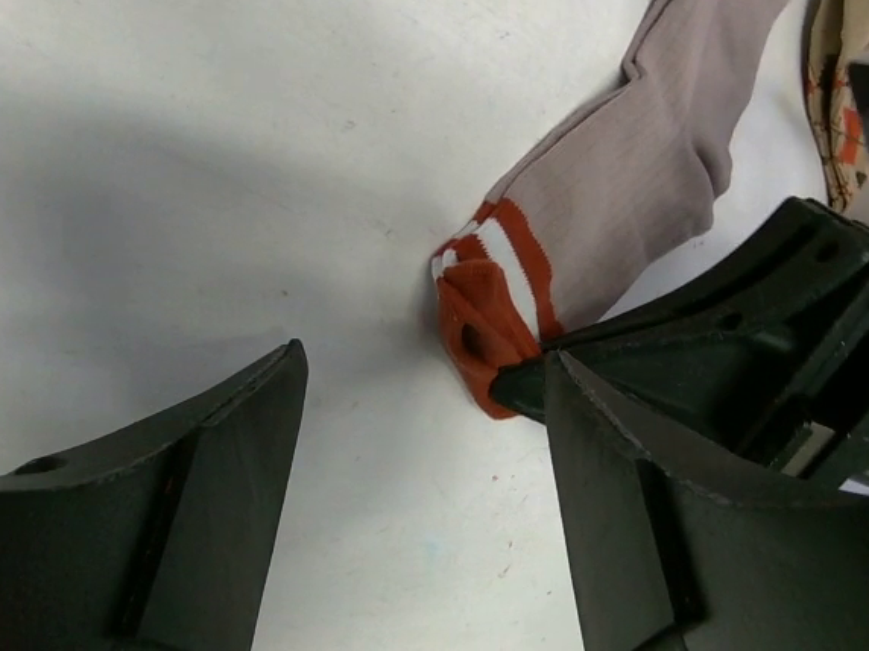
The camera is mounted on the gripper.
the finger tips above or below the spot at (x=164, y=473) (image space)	above
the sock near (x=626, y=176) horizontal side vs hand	right
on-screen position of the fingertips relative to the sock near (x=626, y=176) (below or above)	below
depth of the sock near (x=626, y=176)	241 mm
